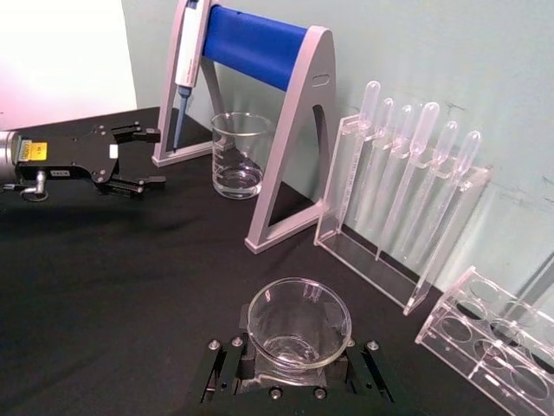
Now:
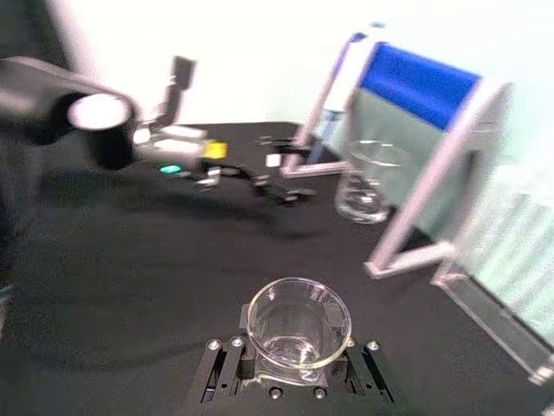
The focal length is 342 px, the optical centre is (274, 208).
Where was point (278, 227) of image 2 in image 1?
[147, 222]
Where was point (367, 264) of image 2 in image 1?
[245, 241]
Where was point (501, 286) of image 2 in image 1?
[373, 232]
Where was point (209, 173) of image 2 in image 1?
[38, 179]
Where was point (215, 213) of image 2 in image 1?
[70, 223]
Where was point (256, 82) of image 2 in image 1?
[115, 68]
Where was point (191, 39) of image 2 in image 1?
[16, 23]
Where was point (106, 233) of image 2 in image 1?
out of view
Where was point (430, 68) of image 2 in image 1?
[262, 26]
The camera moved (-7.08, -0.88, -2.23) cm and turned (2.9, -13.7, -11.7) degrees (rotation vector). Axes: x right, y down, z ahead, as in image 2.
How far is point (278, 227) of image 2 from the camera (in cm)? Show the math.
In image 1: (147, 222)
Lens distortion: small
Without the rotation = (147, 222) rotated by (-2.9, 13.7, 11.7) degrees = (231, 221)
Parallax in x = 231 - 278 = -47 px
Pixels from centre = 231 - 274 = -43 px
Depth = (focal length * move right - pixels from centre * move ahead) / parallax = (342 * (-7.08) - (-43) * (-2.23)) / (-47) = (-2421.36 - 95.89) / (-47) = -2517.25 / (-47) = 53.6 cm
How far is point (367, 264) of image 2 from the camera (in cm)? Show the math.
In image 1: (245, 241)
Lens distortion: small
Without the rotation = (245, 241) rotated by (-2.9, 13.7, 11.7) degrees = (319, 261)
Parallax in x = 319 - 367 = -48 px
Pixels from centre = 319 - 274 = 45 px
Depth = (focal length * move right - pixels from centre * move ahead) / parallax = (342 * (-7.08) - 45 * (-2.23)) / (-48) = (-2421.36 - (-100.35)) / (-48) = -2321.01 / (-48) = 48.4 cm
